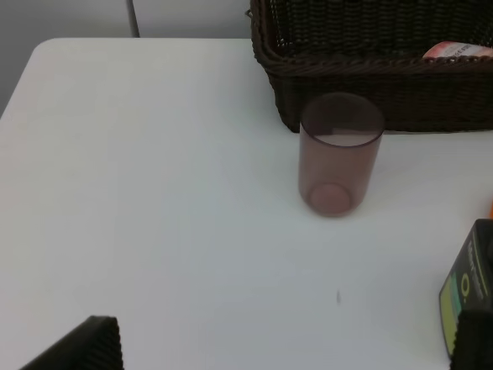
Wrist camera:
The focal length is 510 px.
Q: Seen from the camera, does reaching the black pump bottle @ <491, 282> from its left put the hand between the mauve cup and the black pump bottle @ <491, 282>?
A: Yes.
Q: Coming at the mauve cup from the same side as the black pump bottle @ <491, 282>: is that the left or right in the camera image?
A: Right.
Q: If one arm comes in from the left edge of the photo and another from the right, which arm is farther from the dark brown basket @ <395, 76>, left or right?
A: Left.
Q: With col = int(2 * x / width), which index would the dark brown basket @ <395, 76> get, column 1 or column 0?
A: Column 1.
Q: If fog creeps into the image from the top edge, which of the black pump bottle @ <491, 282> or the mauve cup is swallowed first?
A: The mauve cup.
